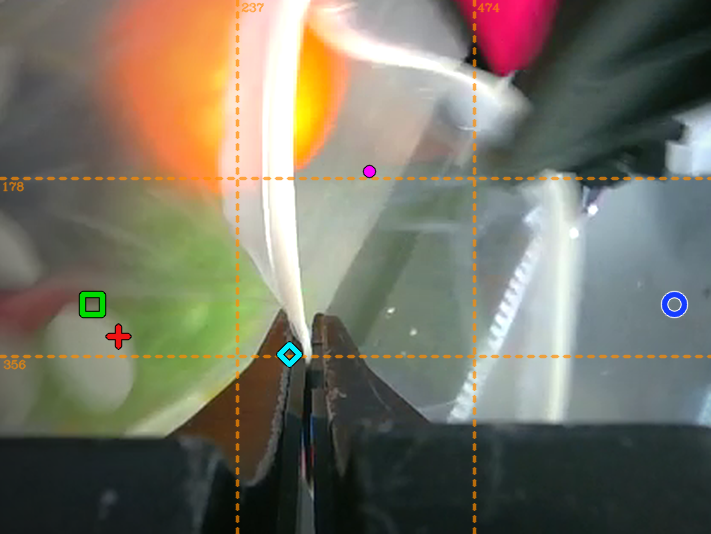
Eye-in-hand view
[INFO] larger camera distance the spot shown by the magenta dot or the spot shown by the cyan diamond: spot shown by the magenta dot
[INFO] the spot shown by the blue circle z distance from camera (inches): 29.1
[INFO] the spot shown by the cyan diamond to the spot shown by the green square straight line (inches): 11.1
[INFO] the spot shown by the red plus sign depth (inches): 14.6
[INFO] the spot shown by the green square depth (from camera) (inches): 14.3
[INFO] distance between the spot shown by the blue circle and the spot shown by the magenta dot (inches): 17.1
